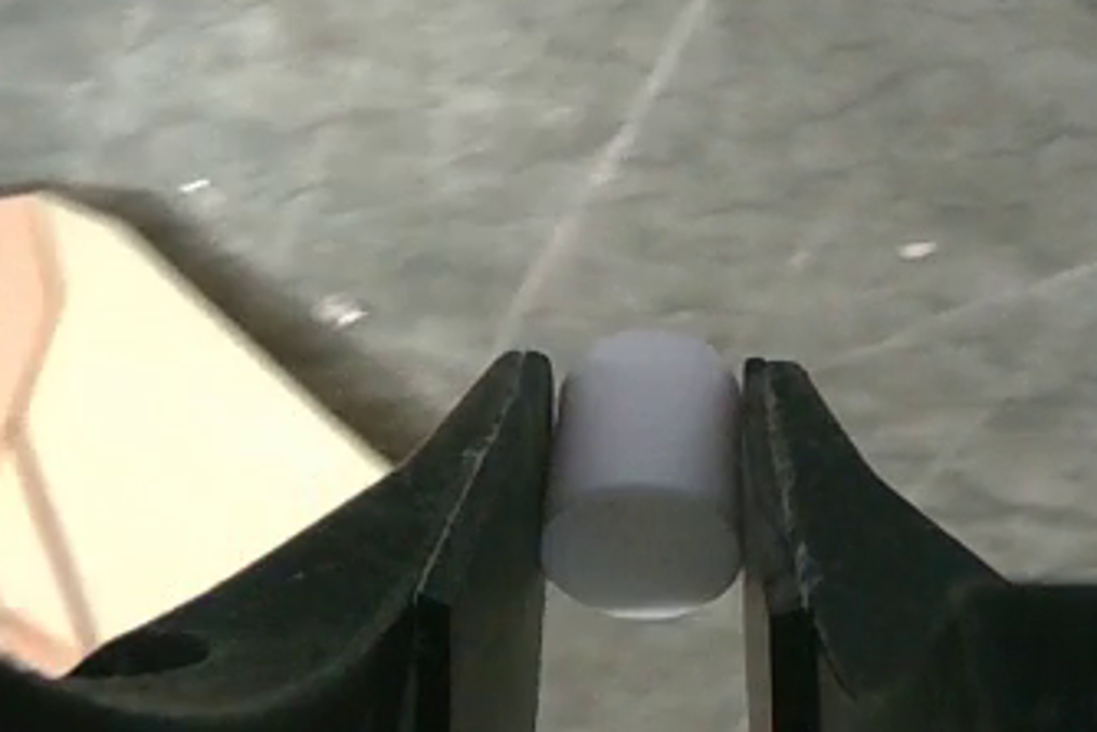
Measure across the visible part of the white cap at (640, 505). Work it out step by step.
Physical span ~ 2.7 cm
Endpoints: (640, 333), (640, 615)
Apparent span = 615 - 333 = 282 px
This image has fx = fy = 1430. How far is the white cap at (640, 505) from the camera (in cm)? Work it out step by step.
Distance = focal length * physical span / apparent span = 1430 * 2.7 / 282 = 13.7 cm
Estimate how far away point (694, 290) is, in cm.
23.3
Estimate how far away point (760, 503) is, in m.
0.110
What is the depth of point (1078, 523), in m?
0.246
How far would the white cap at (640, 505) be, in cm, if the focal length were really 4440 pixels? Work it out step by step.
Distance = focal length * physical span / apparent span = 4440 * 2.7 / 282 = 42.5 cm
